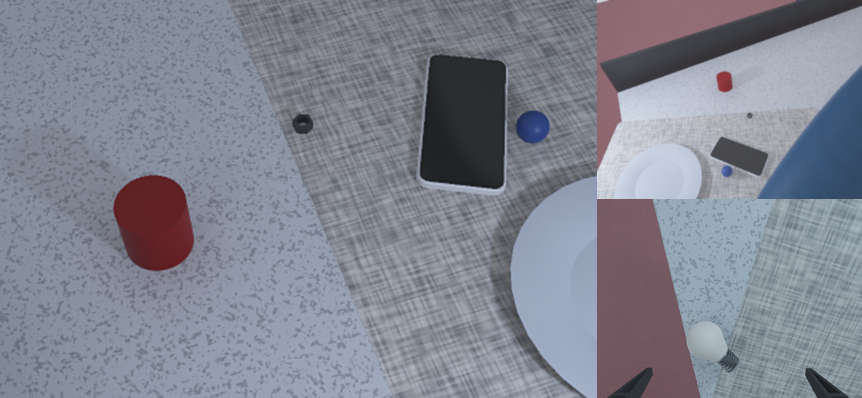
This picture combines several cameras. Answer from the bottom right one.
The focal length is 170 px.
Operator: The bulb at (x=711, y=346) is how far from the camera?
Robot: The camera is 142 millimeters from the bulb at (x=711, y=346).
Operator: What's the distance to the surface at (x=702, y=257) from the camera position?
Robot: Roughly 155 millimeters.
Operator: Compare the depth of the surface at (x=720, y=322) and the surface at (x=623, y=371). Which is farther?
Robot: My answer is the surface at (x=623, y=371).
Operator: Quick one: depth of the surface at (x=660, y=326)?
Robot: Its depth is about 1095 millimeters.
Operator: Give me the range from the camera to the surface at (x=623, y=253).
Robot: Maybe 987 millimeters.
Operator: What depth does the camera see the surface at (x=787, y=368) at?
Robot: That's 181 millimeters.
